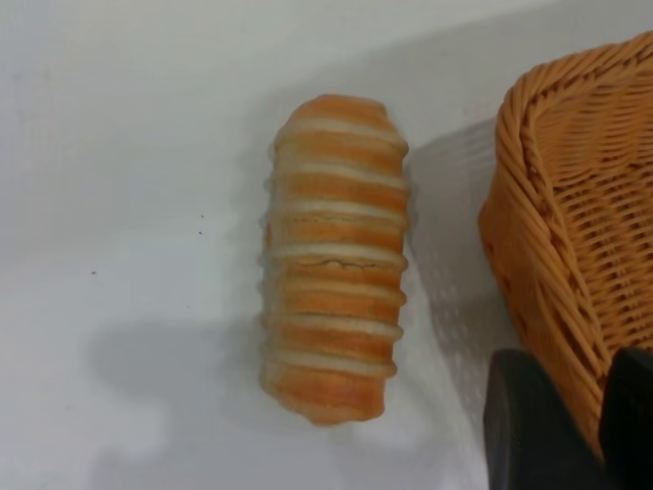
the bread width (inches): 2.4
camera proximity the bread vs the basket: basket
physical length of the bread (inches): 5.8
